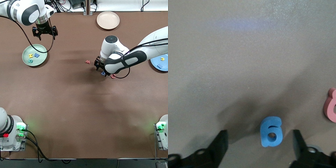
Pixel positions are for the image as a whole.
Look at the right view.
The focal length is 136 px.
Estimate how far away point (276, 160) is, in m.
0.162
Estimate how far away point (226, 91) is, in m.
0.139
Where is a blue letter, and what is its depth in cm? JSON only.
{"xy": [271, 131], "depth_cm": 14.3}
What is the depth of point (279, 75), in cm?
13.6
